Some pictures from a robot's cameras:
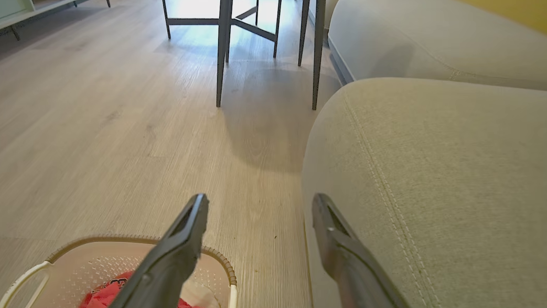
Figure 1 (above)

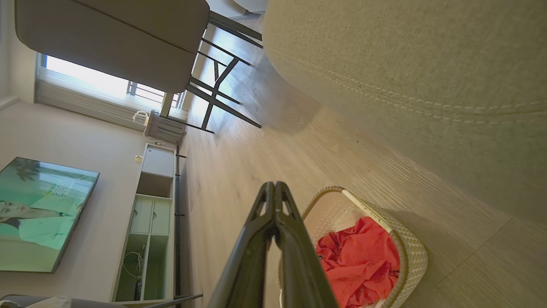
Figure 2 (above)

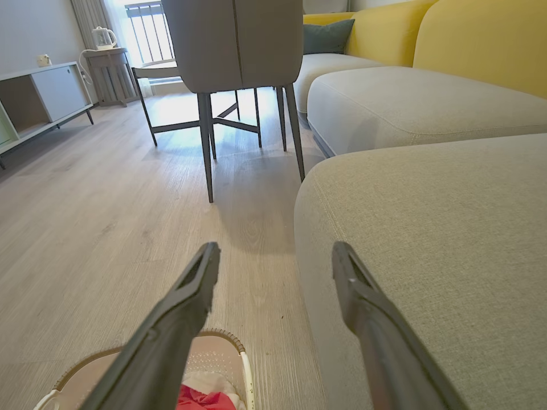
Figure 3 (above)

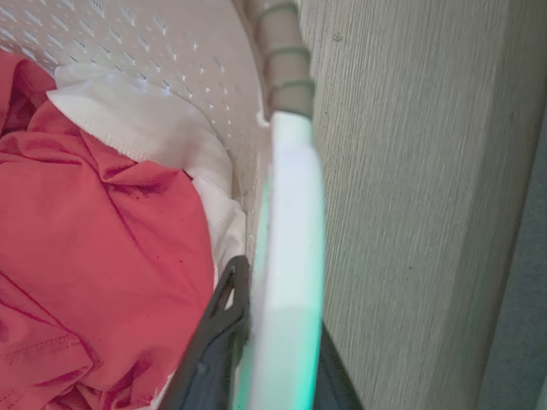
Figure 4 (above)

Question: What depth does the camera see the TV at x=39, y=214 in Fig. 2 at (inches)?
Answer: 67.7 inches

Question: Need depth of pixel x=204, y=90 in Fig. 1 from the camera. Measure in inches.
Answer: 43.8 inches

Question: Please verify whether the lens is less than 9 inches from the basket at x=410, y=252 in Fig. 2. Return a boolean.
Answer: false

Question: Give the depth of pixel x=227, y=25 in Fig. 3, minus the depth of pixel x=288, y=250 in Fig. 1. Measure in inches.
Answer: 10.0 inches

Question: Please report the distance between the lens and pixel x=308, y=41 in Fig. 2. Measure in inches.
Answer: 10.7 inches

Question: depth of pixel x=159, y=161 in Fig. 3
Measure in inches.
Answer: 61.3 inches

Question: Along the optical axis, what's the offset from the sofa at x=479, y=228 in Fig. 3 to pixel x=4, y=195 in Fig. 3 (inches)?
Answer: 43.3 inches

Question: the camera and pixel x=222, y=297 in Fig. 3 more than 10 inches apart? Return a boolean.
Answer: true

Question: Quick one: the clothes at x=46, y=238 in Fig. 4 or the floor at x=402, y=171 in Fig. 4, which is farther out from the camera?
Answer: the floor

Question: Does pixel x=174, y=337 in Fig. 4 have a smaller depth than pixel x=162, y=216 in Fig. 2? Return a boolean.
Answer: true

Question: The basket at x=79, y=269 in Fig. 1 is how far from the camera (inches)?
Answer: 14.7 inches

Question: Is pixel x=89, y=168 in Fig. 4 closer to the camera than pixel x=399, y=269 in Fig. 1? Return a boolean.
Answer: true

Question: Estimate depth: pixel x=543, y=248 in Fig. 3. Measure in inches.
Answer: 10.5 inches

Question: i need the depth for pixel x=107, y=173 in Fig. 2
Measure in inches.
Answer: 97.1 inches

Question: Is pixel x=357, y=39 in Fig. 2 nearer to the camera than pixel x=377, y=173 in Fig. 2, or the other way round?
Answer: pixel x=357, y=39 in Fig. 2

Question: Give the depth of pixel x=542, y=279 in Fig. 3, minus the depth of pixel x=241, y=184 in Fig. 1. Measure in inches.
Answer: -18.1 inches

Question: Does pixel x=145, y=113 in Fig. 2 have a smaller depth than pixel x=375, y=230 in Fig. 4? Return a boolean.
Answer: false

